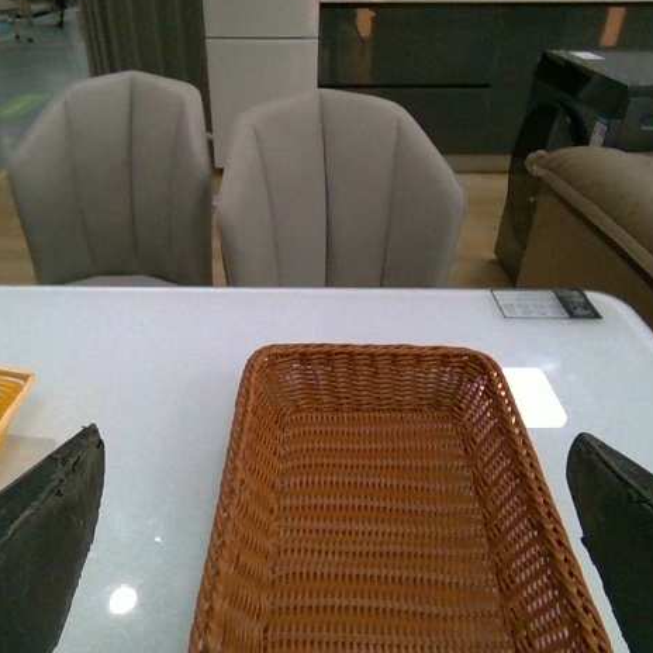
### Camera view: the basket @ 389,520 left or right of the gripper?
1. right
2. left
1

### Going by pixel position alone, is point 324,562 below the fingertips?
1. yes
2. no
1

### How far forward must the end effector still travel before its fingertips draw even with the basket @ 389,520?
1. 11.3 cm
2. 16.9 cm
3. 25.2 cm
3

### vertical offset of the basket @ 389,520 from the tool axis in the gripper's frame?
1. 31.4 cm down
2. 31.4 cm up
1

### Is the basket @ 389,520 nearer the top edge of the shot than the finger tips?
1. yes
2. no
2

